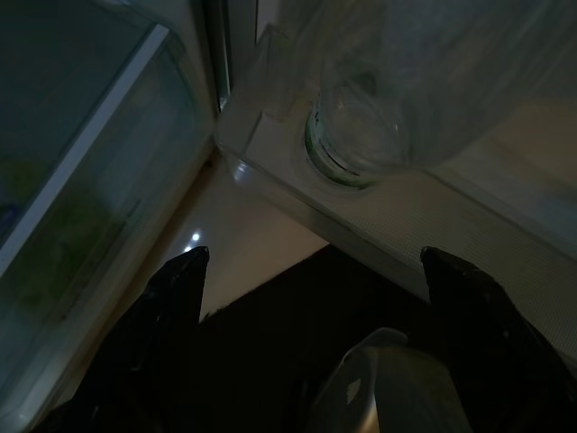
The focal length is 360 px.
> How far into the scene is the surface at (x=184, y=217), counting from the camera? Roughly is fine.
22 inches
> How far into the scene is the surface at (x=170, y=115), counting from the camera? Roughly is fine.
16 inches
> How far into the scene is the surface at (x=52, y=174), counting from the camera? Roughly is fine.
11 inches
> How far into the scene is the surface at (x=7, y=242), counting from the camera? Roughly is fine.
11 inches
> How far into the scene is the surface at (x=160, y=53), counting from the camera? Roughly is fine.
12 inches
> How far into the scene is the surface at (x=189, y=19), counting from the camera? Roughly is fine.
12 inches
